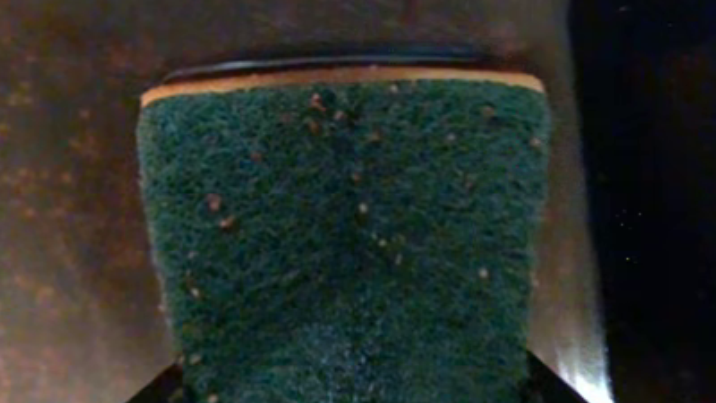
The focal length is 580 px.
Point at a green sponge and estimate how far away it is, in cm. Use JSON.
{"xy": [344, 197], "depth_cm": 7.5}
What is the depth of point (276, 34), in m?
0.098
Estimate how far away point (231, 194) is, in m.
0.074
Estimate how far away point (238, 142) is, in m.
0.074
